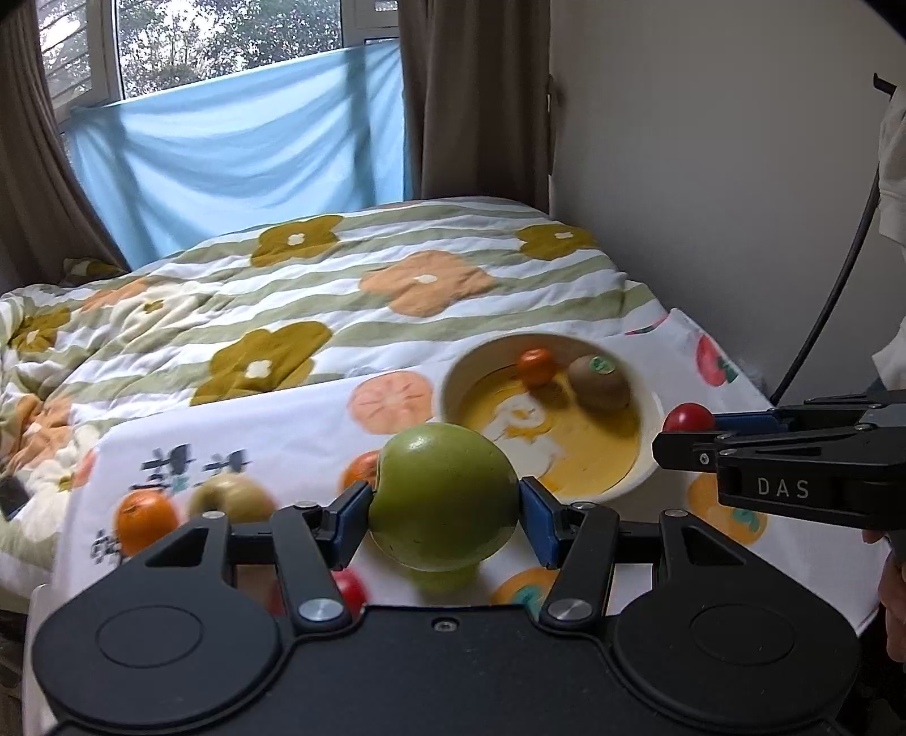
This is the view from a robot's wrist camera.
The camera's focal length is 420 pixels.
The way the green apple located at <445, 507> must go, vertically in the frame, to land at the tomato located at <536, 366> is up.
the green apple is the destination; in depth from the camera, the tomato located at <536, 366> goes closer
